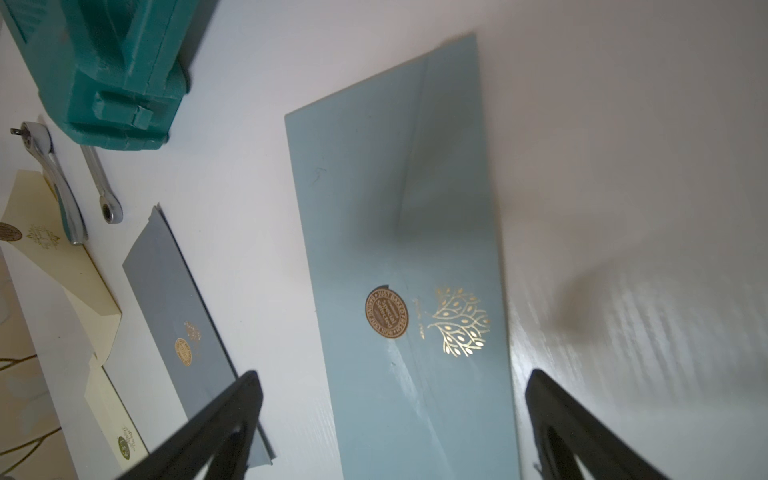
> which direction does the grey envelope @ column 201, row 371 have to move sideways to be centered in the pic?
right
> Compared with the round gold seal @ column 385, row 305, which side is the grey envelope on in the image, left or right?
left
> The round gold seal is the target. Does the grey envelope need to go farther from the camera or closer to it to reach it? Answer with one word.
closer
